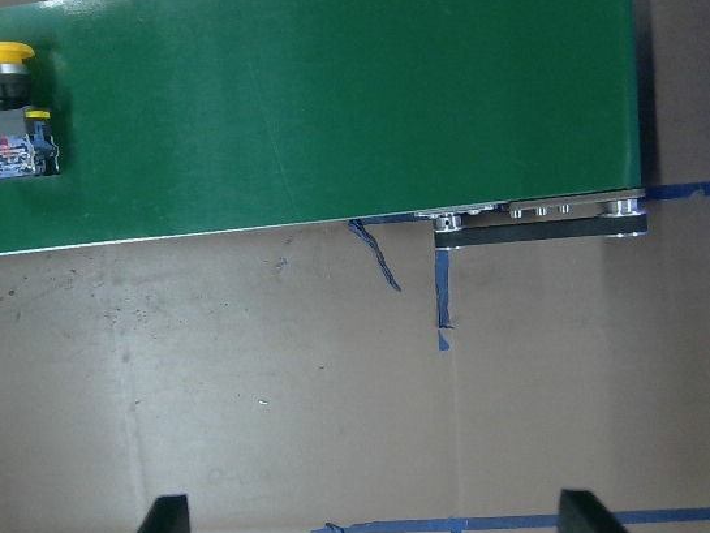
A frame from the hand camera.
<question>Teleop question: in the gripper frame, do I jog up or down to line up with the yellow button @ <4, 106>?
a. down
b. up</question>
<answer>b</answer>
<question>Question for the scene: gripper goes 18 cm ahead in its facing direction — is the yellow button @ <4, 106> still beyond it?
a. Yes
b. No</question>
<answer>a</answer>
